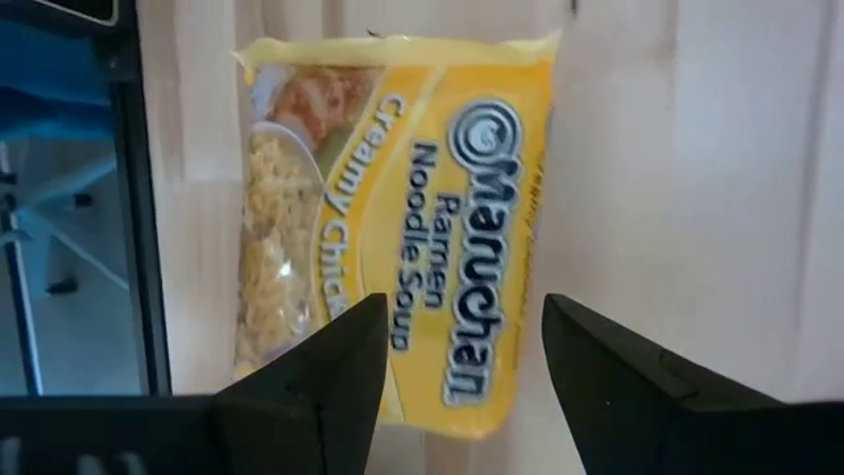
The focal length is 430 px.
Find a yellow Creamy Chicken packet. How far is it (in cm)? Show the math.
Position in the image: (393, 190)
Endpoints: (395, 420), (398, 37)
Span in pixels = √((398 − 395)² + (420 − 37)²) = 383 px
Physical span ≈ 13.2 cm
Depth = focal length × physical span ÷ span in pixels = 430 × 13.2 ÷ 383 = 14.8 cm
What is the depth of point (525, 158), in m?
0.135
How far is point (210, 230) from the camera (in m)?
0.204
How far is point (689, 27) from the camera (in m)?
0.140
